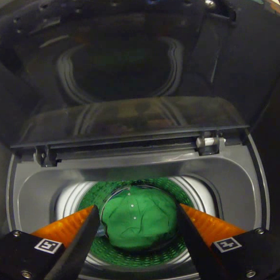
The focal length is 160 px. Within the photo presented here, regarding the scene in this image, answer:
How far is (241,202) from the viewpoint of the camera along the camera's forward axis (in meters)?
0.190

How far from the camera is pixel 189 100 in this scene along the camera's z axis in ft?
0.535

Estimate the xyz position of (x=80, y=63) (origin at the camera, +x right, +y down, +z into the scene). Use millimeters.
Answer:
(-51, -76, 114)

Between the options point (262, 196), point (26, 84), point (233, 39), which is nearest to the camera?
point (233, 39)

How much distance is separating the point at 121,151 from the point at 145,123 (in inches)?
2.24

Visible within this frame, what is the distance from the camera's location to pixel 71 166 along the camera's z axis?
0.202 meters

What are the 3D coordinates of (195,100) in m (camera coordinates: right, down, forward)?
(0.061, -0.050, 0.163)

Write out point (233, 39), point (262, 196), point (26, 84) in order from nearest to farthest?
point (233, 39)
point (26, 84)
point (262, 196)

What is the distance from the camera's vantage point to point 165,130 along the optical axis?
202 mm

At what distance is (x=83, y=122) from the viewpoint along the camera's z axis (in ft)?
0.581

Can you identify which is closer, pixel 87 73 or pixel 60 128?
pixel 87 73

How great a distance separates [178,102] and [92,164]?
0.139 m

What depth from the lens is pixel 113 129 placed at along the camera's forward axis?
0.192 metres

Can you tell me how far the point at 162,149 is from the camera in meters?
0.215

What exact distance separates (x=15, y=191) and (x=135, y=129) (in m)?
0.214

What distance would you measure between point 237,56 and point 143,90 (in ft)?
0.346

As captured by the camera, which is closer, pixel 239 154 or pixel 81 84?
pixel 81 84

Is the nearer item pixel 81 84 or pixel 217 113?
pixel 81 84

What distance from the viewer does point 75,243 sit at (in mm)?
78

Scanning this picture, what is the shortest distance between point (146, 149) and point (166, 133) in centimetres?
3.8

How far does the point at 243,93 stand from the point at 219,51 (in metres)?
0.072

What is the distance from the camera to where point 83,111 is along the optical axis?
0.163 meters

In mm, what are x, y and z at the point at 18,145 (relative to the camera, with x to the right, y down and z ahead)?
(-191, 9, 194)
